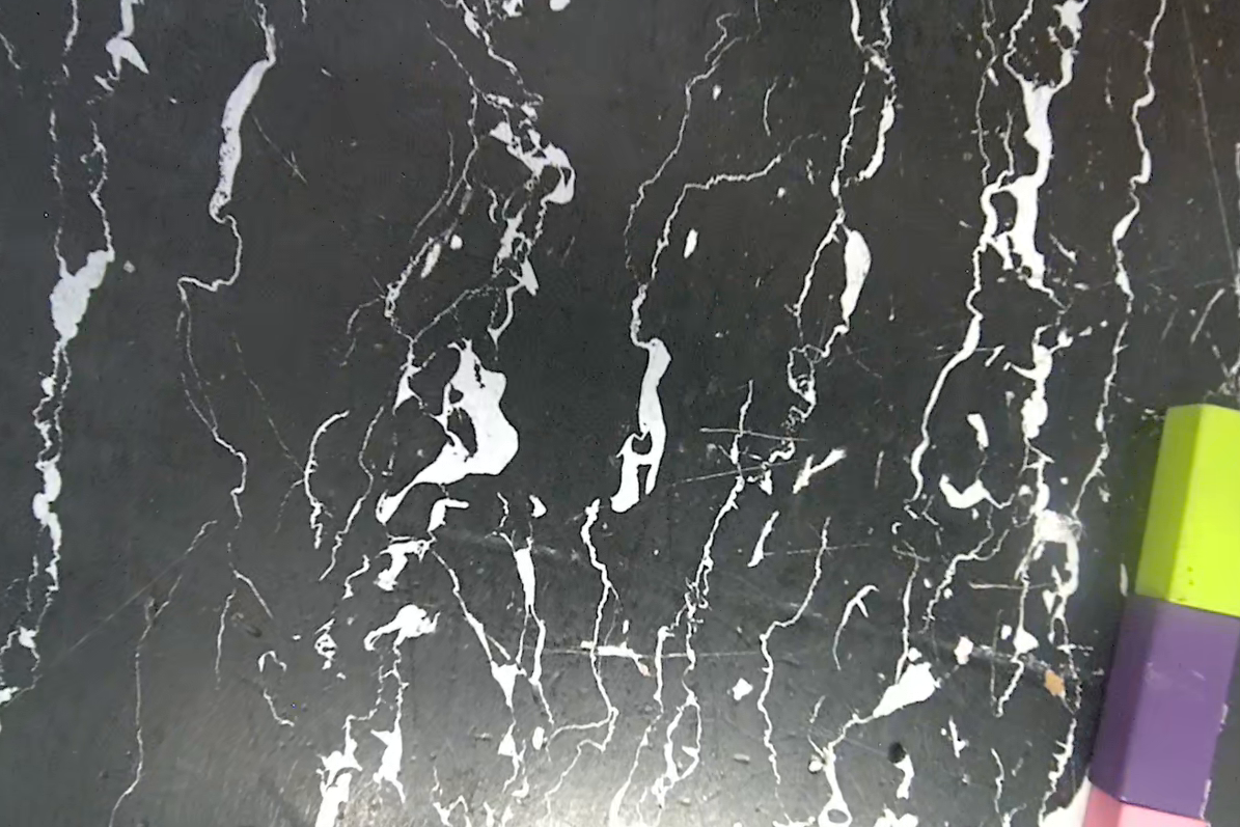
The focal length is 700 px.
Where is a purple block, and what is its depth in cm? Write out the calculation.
Location: (1177, 645)
Endpoints: (1143, 806), (1185, 606)
Apparent size = sqrt((1185 - 1143)^2 + (806 - 606)^2) = 204 px
Actual size: about 6.1 cm
Depth = focal length * actual size / apparent size = 700 * 6.1 / 204 = 20.9 cm
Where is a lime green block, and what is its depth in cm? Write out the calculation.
Location: (1218, 447)
Endpoints: (1193, 606), (1230, 409)
Apparent size = sqrt((1230 - 1193)^2 + (606 - 409)^2) = 200 px
Actual size: about 6.0 cm
Depth = focal length * actual size / apparent size = 700 * 6.0 / 200 = 21.0 cm
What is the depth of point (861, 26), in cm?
22.7
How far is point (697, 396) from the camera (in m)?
0.224
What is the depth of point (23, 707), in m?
0.211
